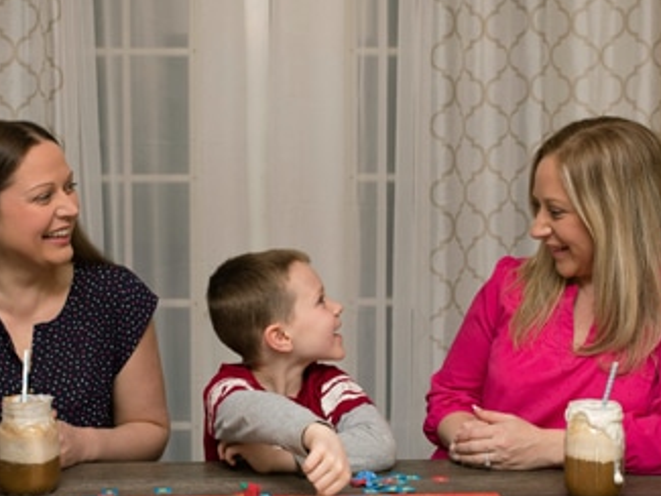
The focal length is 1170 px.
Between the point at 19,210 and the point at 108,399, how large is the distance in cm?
39

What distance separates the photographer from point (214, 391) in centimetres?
181

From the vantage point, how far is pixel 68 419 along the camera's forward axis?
210 centimetres

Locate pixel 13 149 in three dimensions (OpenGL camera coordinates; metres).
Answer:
(-0.57, 0.18, -2.07)

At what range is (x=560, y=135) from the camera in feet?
6.98

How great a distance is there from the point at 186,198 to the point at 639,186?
153cm

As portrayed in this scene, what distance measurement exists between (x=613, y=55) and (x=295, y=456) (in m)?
1.99

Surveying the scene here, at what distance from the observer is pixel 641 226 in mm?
2030

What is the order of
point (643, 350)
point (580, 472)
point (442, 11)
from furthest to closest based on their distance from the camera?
point (442, 11), point (643, 350), point (580, 472)

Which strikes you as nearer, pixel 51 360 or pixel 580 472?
pixel 580 472

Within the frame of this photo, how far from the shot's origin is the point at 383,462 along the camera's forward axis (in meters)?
1.70

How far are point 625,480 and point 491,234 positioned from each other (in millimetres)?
1606

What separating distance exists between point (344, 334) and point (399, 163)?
19.6 inches

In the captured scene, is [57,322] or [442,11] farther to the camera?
[442,11]

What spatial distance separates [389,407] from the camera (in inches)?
130

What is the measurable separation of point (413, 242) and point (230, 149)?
0.57 m

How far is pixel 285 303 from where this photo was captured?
186 cm

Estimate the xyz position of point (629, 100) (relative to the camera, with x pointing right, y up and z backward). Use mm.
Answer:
(814, 401, -3237)

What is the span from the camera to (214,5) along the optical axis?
10.5 feet

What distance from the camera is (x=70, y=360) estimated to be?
2098mm

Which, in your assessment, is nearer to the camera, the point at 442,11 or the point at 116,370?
the point at 116,370

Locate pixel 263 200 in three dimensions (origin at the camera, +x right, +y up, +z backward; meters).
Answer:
(-0.19, 0.13, -3.27)

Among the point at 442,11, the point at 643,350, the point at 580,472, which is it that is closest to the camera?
the point at 580,472
